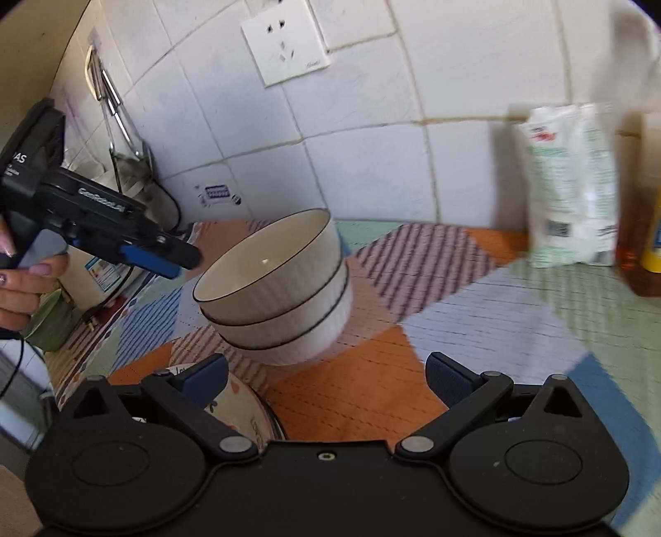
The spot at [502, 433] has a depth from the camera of 5.5 cm.
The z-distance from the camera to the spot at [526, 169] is 21.3 cm.
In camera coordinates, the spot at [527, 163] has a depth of 20.7 cm.
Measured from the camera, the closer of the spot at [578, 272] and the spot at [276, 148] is the spot at [578, 272].
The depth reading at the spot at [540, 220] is 21.9 cm.
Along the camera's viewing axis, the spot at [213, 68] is 31.0 cm out.
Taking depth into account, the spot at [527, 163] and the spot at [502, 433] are 24.4 cm apart.
